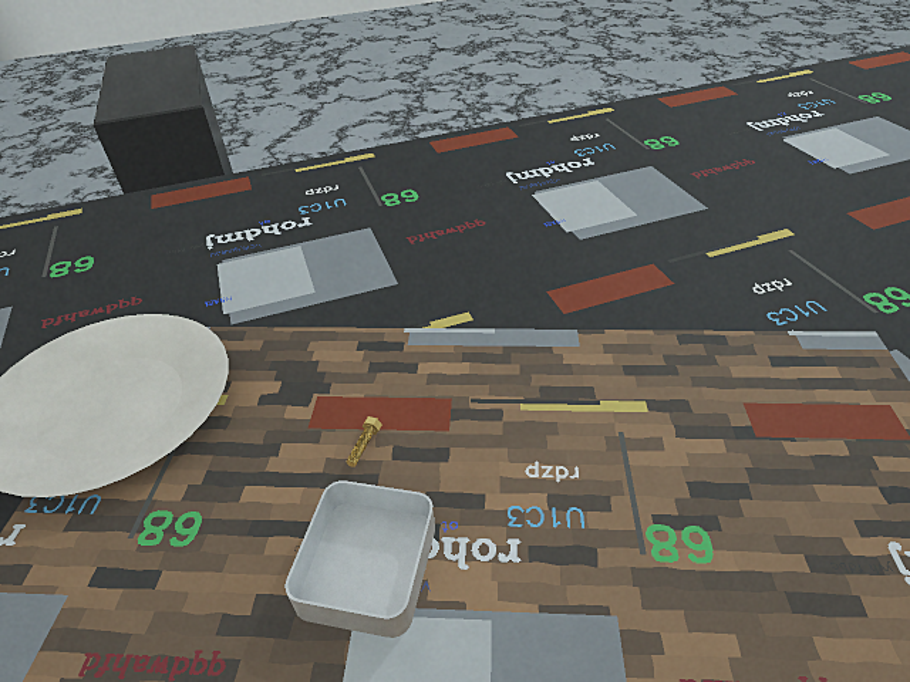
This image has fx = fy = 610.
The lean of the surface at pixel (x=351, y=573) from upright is 90°.
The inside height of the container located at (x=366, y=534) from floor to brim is 1.0 inches.
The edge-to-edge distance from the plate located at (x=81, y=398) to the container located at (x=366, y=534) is 4.9 inches.
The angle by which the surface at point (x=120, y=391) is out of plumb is 90°.
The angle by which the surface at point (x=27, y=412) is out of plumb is 68°.
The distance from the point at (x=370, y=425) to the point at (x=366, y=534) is 3.5 inches.
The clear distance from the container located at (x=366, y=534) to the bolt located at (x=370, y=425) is 1.1 inches.
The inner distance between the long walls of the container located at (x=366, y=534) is 2.9 inches.
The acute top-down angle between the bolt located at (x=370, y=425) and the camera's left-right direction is 71°.
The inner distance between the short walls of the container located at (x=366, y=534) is 3.2 inches.
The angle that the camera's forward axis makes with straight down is 48°.
